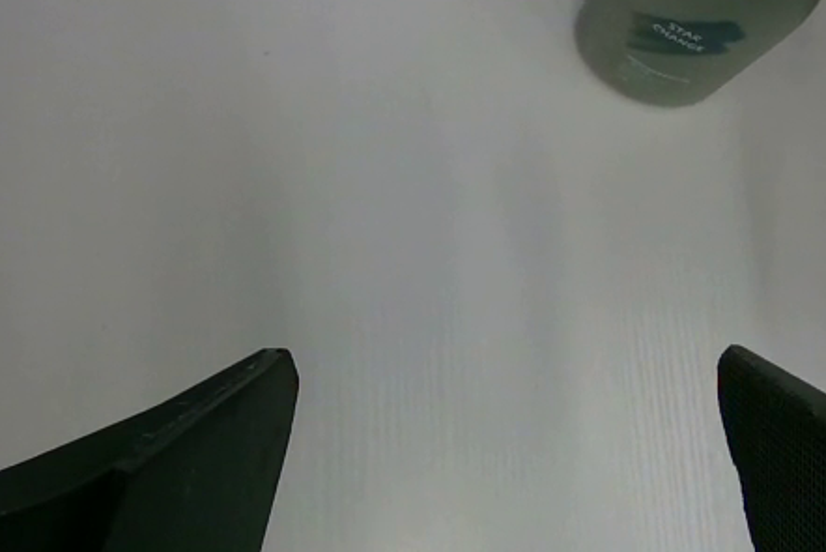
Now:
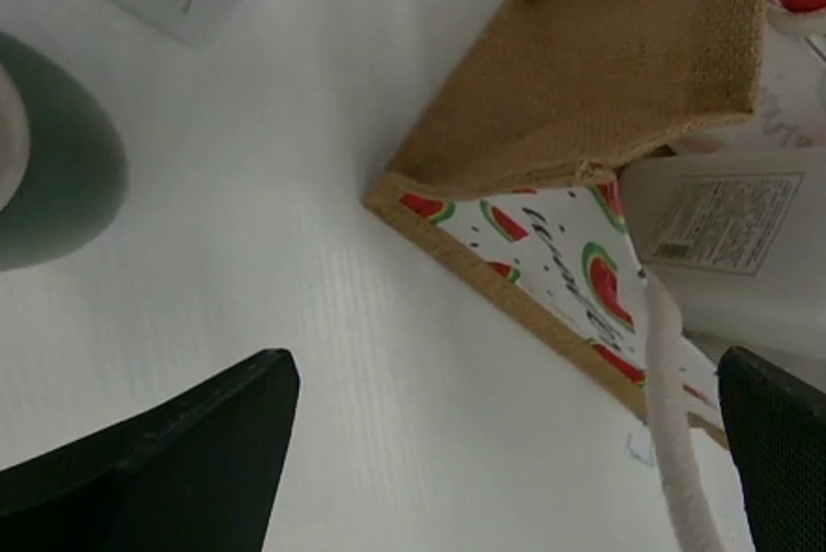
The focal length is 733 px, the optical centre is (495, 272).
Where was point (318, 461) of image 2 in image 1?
out of view
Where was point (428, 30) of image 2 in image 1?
out of view
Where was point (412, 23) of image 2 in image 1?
out of view
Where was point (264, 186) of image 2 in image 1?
[803, 89]
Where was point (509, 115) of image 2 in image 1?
out of view
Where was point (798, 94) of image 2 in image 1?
out of view
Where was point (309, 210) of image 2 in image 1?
out of view
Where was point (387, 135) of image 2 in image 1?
out of view
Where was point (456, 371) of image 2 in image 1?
out of view
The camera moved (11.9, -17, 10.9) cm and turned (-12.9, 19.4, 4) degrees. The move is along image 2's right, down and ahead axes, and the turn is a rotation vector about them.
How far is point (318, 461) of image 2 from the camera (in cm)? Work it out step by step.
Match in image 1: out of view, so can't triangulate
Depth ~ 32.5 cm
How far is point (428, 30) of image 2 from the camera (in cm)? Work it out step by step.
Match in image 1: out of view, so can't triangulate
Depth ~ 32.9 cm
